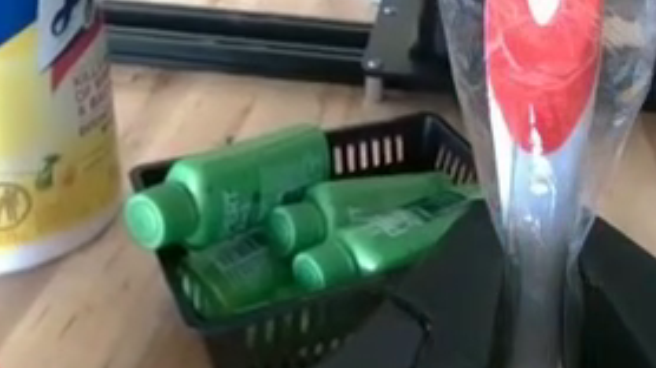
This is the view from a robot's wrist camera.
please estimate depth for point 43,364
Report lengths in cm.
33.6 centimeters
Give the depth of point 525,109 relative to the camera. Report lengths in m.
0.080 meters
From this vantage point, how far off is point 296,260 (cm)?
30.6 centimeters
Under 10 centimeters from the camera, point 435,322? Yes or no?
yes
